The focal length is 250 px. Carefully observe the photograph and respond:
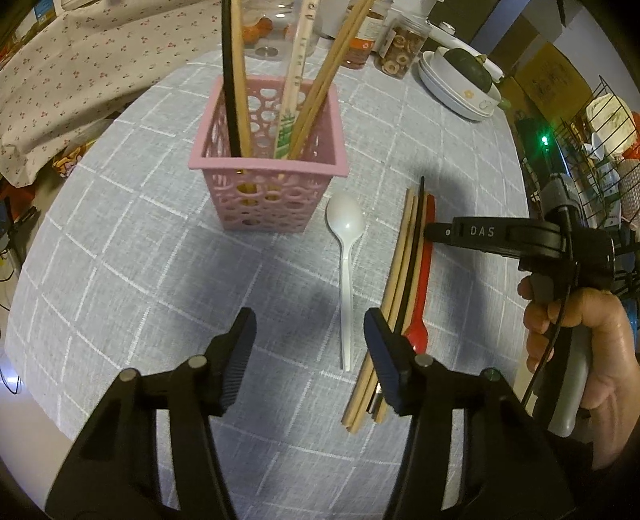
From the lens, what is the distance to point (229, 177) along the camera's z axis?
11.9cm

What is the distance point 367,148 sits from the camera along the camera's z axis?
0.829ft

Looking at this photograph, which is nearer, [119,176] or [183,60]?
[119,176]

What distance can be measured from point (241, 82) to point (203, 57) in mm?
268

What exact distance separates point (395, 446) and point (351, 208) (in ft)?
0.76

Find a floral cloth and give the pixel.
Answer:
(80, 80)

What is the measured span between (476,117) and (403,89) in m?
0.14

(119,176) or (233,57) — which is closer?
(233,57)

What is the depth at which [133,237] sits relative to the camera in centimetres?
17.4

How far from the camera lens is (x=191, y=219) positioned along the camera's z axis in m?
0.19

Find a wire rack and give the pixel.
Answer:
(599,132)

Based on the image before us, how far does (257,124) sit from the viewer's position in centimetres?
16.3

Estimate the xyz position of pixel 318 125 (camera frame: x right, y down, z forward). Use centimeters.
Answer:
(0.6, -8.3, 14.7)

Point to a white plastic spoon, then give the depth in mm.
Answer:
(345, 256), 206 mm

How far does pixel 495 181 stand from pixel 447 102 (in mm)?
158

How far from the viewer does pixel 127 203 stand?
180 millimetres

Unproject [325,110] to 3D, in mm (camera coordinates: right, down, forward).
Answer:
(10, -88, 134)

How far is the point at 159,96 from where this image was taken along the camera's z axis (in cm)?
22.2

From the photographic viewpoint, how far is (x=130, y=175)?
0.615 ft

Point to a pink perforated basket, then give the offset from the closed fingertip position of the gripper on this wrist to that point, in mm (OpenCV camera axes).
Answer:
(275, 192), offset (-19, -69, 7)

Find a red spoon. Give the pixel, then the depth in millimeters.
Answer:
(423, 288), 209 millimeters

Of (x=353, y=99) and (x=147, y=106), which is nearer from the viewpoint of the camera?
(x=147, y=106)
